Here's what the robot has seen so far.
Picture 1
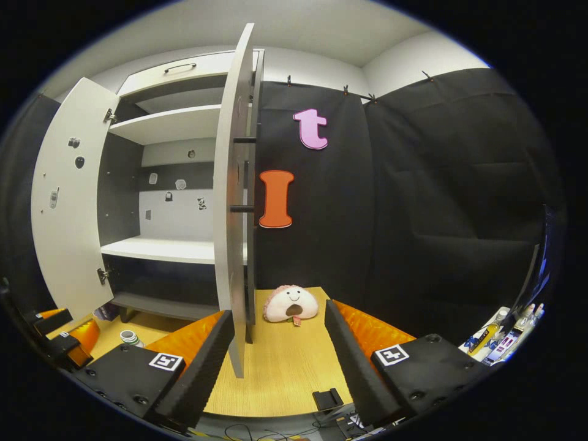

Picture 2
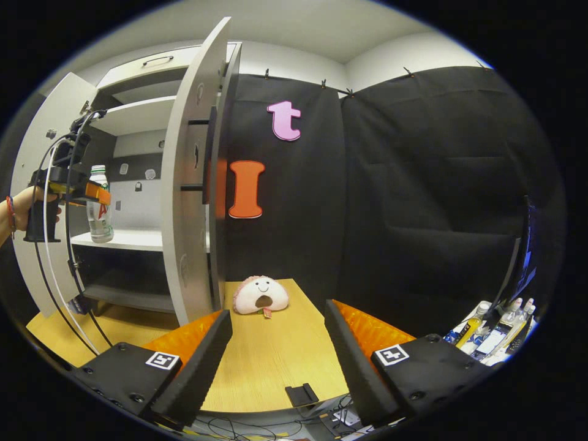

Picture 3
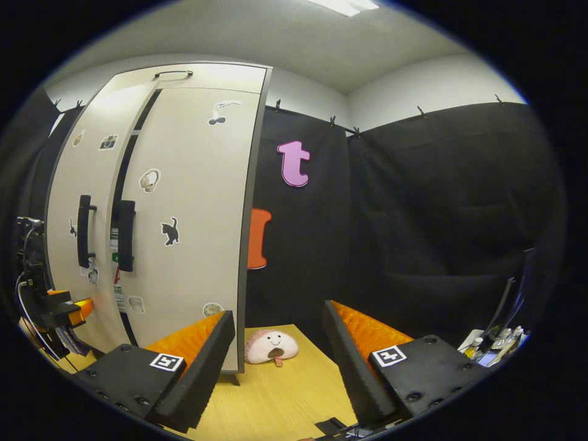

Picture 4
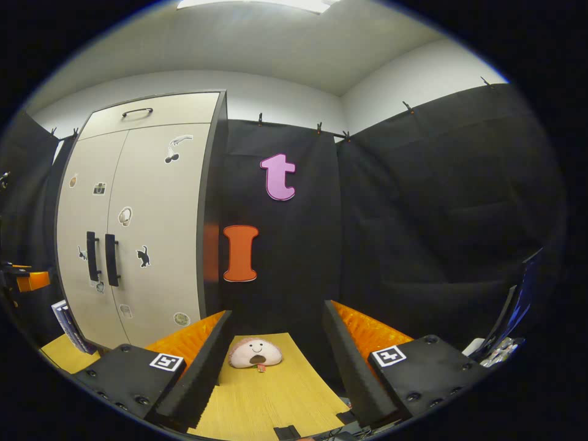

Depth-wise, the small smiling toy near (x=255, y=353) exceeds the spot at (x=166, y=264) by 145 mm.
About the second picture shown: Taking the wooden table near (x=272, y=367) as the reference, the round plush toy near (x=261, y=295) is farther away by 254 mm.
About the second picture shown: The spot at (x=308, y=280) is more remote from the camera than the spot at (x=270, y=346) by 529 mm.
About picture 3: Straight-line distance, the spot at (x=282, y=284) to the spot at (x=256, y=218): 367 mm.
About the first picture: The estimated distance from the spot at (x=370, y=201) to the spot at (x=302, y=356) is 832 mm.
